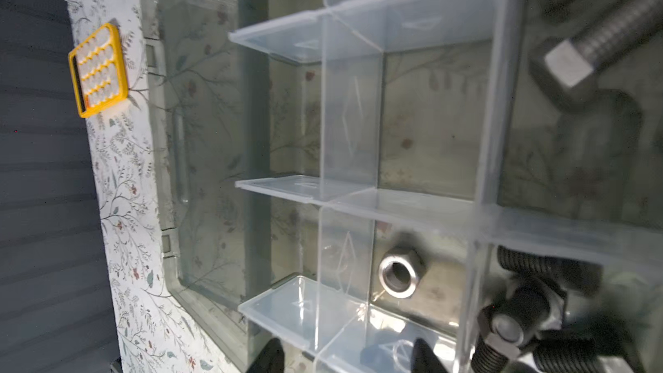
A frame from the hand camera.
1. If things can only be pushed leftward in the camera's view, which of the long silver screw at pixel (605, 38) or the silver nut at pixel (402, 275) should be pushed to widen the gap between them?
the silver nut
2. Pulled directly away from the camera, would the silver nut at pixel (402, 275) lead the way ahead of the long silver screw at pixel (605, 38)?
yes
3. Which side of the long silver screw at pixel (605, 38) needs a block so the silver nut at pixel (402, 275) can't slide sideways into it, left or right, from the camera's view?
left
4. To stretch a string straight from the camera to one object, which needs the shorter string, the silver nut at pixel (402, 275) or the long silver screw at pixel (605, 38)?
the long silver screw
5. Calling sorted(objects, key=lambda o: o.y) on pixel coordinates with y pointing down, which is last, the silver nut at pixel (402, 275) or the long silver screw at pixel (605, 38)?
the silver nut
